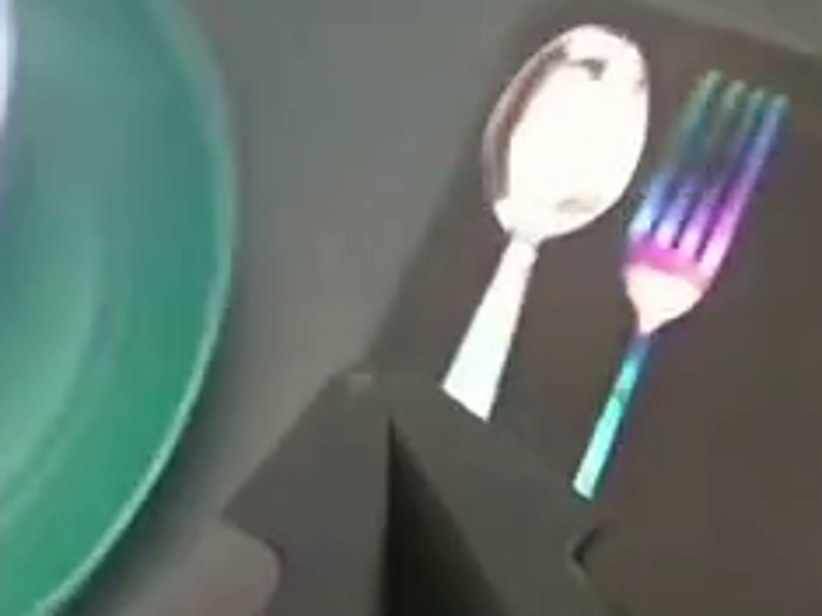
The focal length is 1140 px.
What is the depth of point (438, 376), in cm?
30.3
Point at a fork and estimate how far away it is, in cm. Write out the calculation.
Pixel: (690, 208)
Edges: (623, 267), (699, 303)
Size in pixels = √((699 - 623)² + (303 - 267)²) = 84 px
Actual size ≈ 2.2 cm
Distance = focal length · actual size / size in pixels = 1140 · 2.2 / 84 = 29.9 cm
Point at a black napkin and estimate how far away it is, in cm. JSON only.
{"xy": [785, 365], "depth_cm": 29.9}
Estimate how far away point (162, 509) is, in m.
0.29
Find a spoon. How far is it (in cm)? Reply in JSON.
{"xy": [547, 159], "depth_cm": 32.3}
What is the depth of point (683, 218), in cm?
31.5
